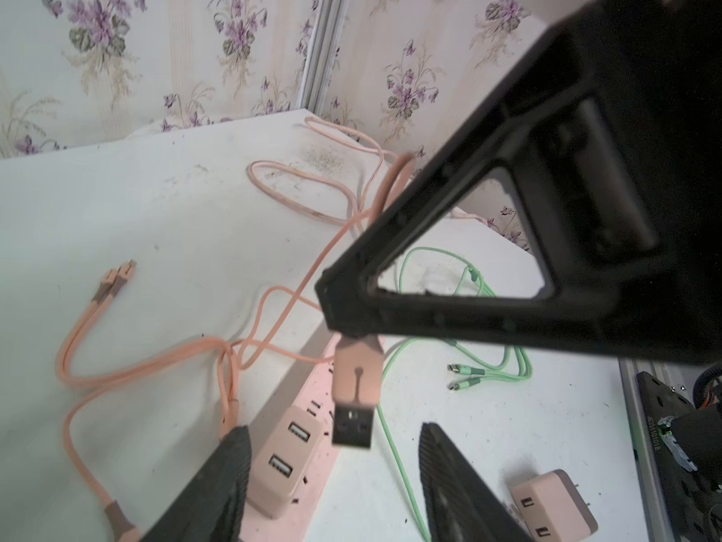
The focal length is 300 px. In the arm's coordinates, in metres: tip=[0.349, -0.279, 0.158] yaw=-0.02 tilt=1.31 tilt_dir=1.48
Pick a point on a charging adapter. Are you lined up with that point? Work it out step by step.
Charging adapter: pixel (278, 469)
Spot straight below the gripper: (338, 439)
Gap right in the picture ≈ -0.009 m
Gap up in the picture ≈ 0.013 m, ignoring height (the point only appears below the landing spot because of the viewpoint)
Picture right, in the arm's axes = (cos(yaw), sin(yaw)) = (cos(-0.02), sin(-0.02)) = (1.000, -0.020)
Picture up, in the arm's axes = (-sin(yaw), cos(yaw)) = (0.020, 1.000)
Move = gap right * picture right + gap up * picture up = -0.009 * (1.000, -0.020) + 0.013 * (0.020, 1.000) = (-0.009, 0.013) m
New position = tip + move = (0.349, -0.279) + (-0.009, 0.013) = (0.340, -0.266) m
Distance to move = sqrt((-0.009)^2 + 0.013^2) = 0.016 m
Lined up (within 0.02 m)? 0.016 < 0.02, so yes
